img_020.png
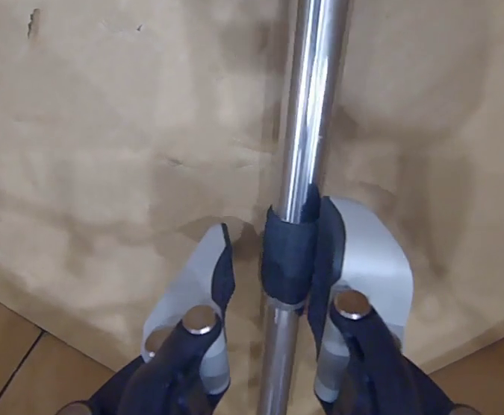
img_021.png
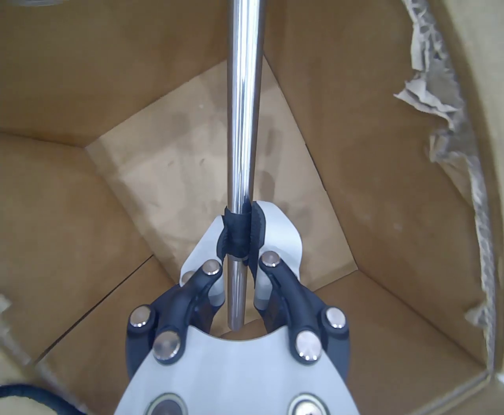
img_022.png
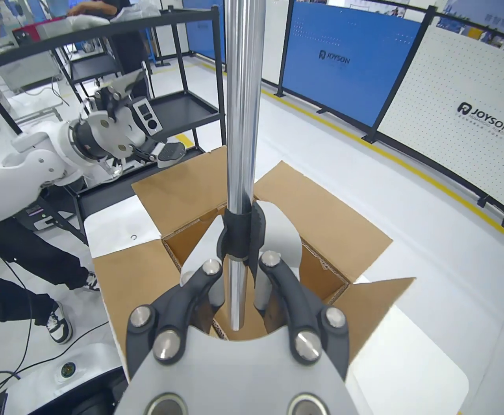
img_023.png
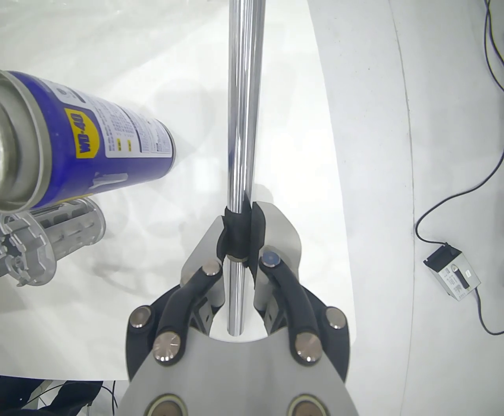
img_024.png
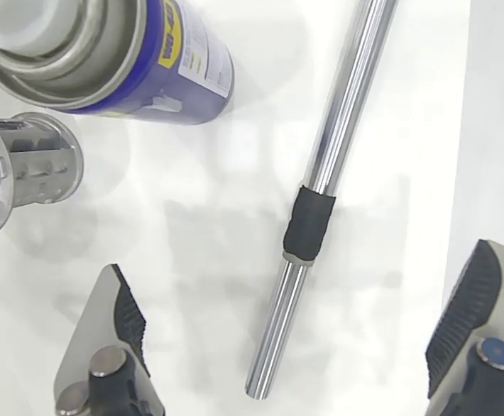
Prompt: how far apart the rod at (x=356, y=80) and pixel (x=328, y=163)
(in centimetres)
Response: 4.0

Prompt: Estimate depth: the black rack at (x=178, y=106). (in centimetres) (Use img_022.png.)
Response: 89.3

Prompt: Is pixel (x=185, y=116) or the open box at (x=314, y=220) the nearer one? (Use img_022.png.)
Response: open box at (x=314, y=220)

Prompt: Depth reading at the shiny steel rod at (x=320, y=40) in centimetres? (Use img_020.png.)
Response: 9.0

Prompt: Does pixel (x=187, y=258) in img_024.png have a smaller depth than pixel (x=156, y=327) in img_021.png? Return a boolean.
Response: false

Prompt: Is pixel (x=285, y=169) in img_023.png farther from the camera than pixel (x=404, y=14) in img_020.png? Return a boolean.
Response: true

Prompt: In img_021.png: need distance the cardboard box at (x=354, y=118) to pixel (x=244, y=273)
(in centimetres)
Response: 12.4

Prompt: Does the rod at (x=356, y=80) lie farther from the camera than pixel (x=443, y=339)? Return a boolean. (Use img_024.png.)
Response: true

